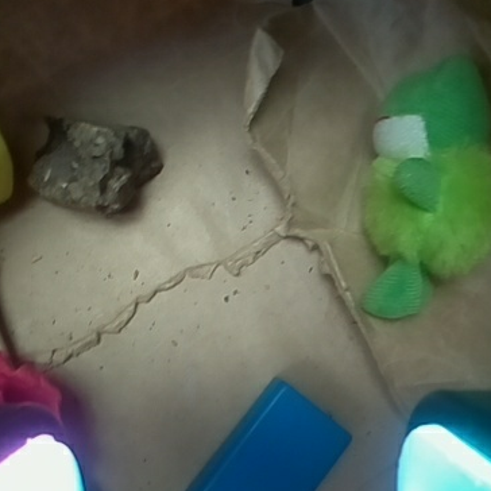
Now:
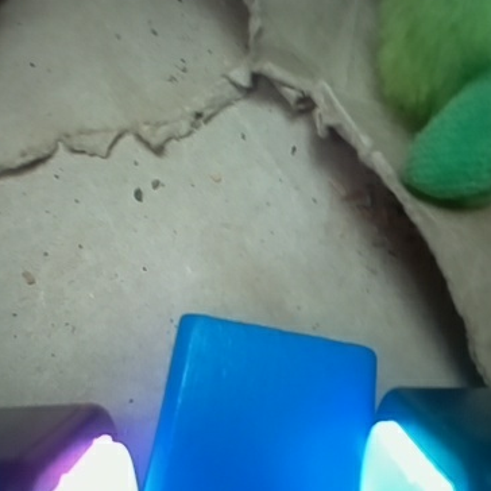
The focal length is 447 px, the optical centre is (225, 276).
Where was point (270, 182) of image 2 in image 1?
[296, 290]
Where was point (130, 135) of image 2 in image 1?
[221, 266]
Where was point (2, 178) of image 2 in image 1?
[158, 292]
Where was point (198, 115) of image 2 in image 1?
[258, 252]
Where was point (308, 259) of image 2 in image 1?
[314, 333]
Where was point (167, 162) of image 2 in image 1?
[241, 279]
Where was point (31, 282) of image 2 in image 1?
[176, 345]
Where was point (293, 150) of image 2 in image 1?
[310, 269]
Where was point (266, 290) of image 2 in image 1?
[290, 350]
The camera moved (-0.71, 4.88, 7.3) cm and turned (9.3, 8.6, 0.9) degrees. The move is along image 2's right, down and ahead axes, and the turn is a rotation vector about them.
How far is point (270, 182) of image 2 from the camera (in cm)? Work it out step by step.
Match in image 1: (296, 290)
Lens distortion: small
Corrected for the turn = (296, 290) rotated by (-9.3, -8.6, -0.9) degrees = (230, 363)
Parallax in y = 363 - 182 = 181 px
Pixels from centre = 363 - 276 = 87 px
Depth = (focal length * move down - pixels from centre * move ahead) / parallax = (447 * 4.88 - 87 * 7.3) / 181 = (2181.36 - 635.1) / 181 = 1546.26 / 181 = 8.5 cm
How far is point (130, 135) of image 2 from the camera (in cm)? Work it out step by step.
Match in image 1: (221, 266)
Lens distortion: small
Corrected for the turn = (221, 266) rotated by (-9.3, -8.6, -0.9) degrees = (153, 340)
Parallax in y = 340 - 135 = 205 px
Pixels from centre = 340 - 276 = 64 px
Depth = (focal length * move down - pixels from centre * move ahead) / parallax = (447 * 4.88 - 64 * 7.3) / 205 = (2181.36 - 467.2) / 205 = 1714.16 / 205 = 8.4 cm
